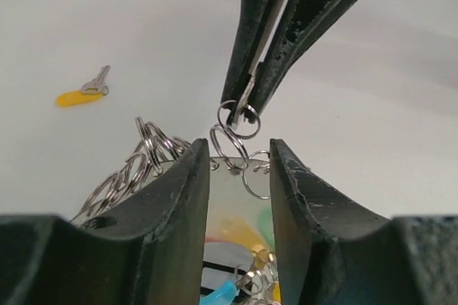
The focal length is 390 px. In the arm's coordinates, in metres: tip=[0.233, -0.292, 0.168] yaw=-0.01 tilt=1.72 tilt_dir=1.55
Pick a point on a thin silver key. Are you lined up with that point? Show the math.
Thin silver key: pixel (94, 86)
Spot straight below the gripper: (250, 302)
Error right in the picture: about -0.163 m
Error up in the picture: about 0.223 m
Picture right, in the arm's axes = (cos(yaw), sin(yaw)) = (cos(-0.01), sin(-0.01)) = (1.000, -0.010)
Picture up, in the arm's axes = (-sin(yaw), cos(yaw)) = (0.010, 1.000)
Move = error right * picture right + error up * picture up = -0.163 * (1.000, -0.010) + 0.223 * (0.010, 1.000) = (-0.161, 0.225) m
New position = tip + move = (0.233, -0.292) + (-0.161, 0.225) = (0.072, -0.067) m
Distance to move = sqrt((-0.161)^2 + 0.225^2) = 0.277 m
Lined up (within 0.02 m)? 0.277 >= 0.02, so no
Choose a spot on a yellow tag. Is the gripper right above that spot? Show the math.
Yellow tag: pixel (73, 98)
Spot straight below the gripper: (250, 302)
Error right in the picture: about -0.181 m
Error up in the picture: about 0.207 m
Picture right, in the arm's axes = (cos(yaw), sin(yaw)) = (cos(-0.01), sin(-0.01)) = (1.000, -0.010)
Picture up, in the arm's axes = (-sin(yaw), cos(yaw)) = (0.010, 1.000)
Move = error right * picture right + error up * picture up = -0.181 * (1.000, -0.010) + 0.207 * (0.010, 1.000) = (-0.179, 0.209) m
New position = tip + move = (0.233, -0.292) + (-0.179, 0.209) = (0.054, -0.083) m
Distance to move = sqrt((-0.179)^2 + 0.209^2) = 0.275 m
Lined up (within 0.02 m)? 0.275 >= 0.02, so no
